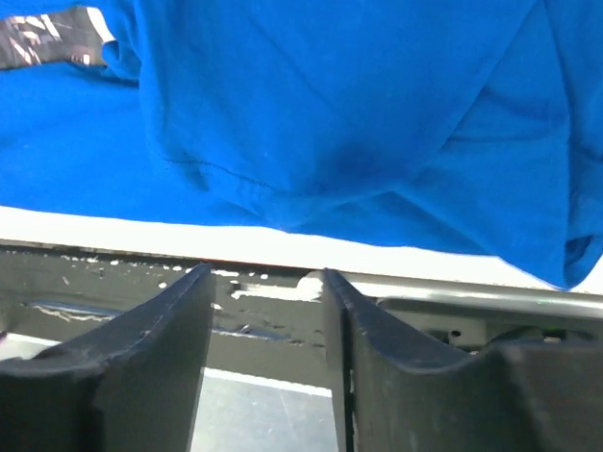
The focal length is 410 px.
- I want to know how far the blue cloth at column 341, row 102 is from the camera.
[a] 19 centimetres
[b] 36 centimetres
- a
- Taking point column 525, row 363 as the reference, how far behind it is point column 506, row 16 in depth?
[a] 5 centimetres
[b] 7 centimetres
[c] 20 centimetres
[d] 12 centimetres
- d
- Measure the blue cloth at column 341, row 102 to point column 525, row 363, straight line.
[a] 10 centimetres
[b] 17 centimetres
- b
